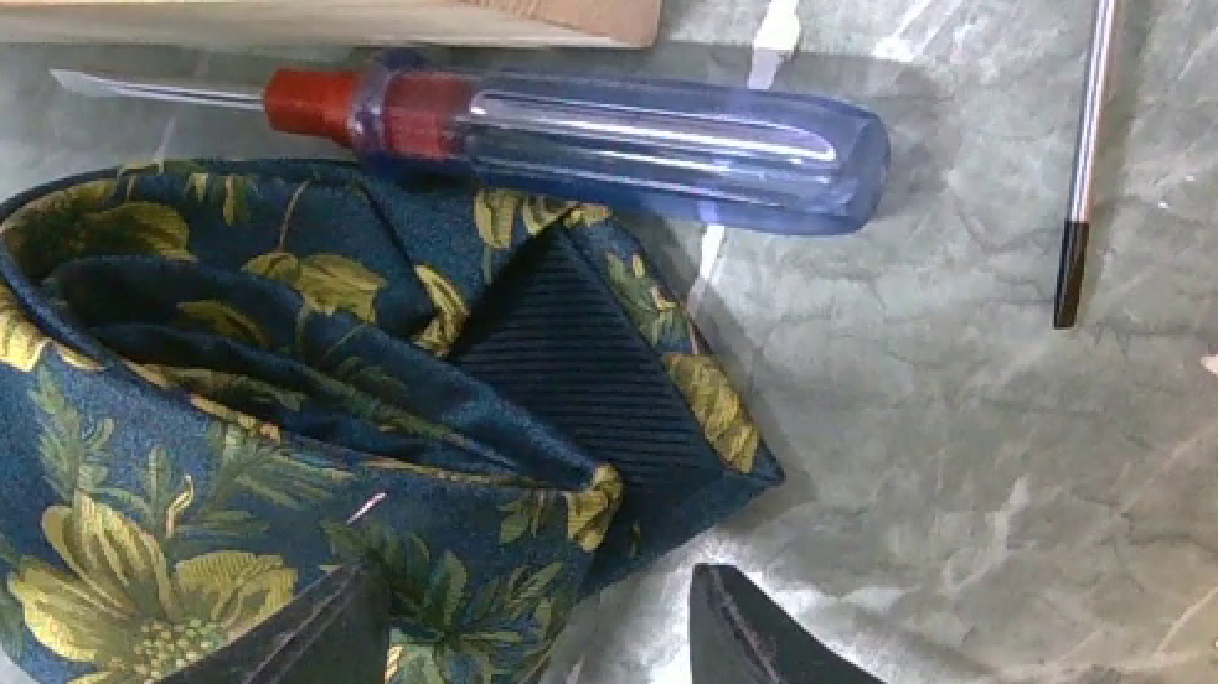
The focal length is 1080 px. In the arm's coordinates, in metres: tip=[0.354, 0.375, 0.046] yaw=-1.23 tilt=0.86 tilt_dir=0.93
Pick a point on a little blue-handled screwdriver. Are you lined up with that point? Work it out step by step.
Little blue-handled screwdriver: pixel (680, 149)
Where the gripper would land if lowered vertically: (538, 583)
Error right in the image ≈ 0.013 m
Error up in the image ≈ 0.059 m
Image right, in the arm's axes = (cos(yaw), sin(yaw)) = (cos(-1.23), sin(-1.23)) = (0.334, -0.942)
Image up, in the arm's axes = (-sin(yaw), cos(yaw)) = (0.942, 0.334)
Move = error right * image right + error up * image up = 0.013 * (0.334, -0.942) + 0.059 * (0.942, 0.334) = (0.060, 0.007) m
New position = tip + move = (0.354, 0.375) + (0.060, 0.007) = (0.414, 0.382) m
Length of the move = sqrt(0.060^2 + 0.007^2) = 0.060 m
Lined up (within 0.02 m)? 0.060 >= 0.02, so no
